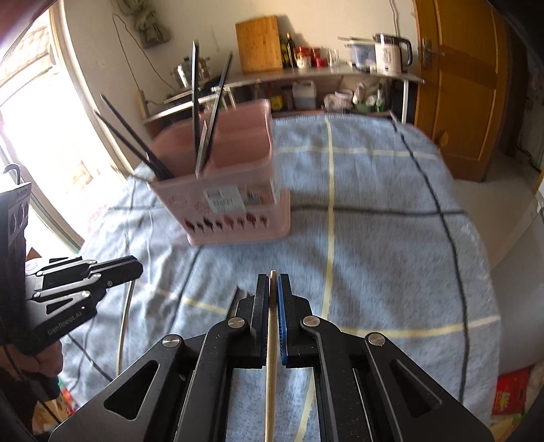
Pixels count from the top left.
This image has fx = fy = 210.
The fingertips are 84 millimeters off the work surface.
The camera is 205 millimeters above the work surface.
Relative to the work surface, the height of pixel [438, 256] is 0 millimeters.
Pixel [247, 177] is 93 millimeters above the work surface.
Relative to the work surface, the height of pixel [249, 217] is 34 millimeters.
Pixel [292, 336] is 122 millimeters above the work surface.
